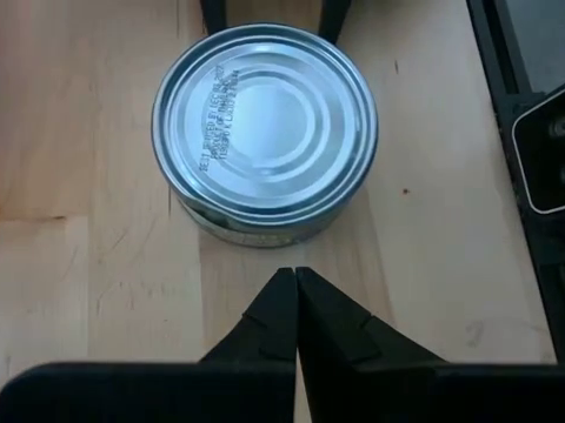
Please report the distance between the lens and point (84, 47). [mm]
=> 175 millimetres
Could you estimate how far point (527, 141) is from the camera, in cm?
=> 16.3 centimetres
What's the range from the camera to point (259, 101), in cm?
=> 13.4 centimetres
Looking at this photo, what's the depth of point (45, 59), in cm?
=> 17.2 centimetres
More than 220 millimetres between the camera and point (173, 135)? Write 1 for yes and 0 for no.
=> 0
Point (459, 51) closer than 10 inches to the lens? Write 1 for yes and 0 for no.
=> 1
